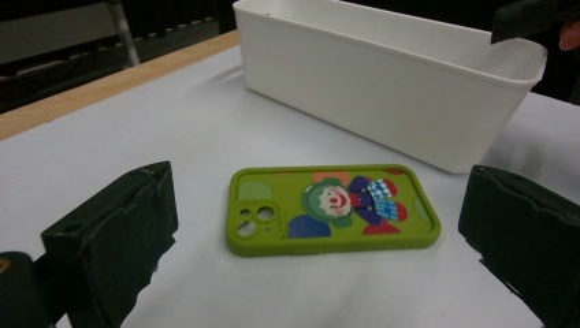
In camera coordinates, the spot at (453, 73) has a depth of 0.208 m.
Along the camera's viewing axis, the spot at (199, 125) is 0.306 m out.
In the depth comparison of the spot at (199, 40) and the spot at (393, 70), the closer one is the spot at (393, 70).
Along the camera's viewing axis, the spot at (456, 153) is 0.244 m out.
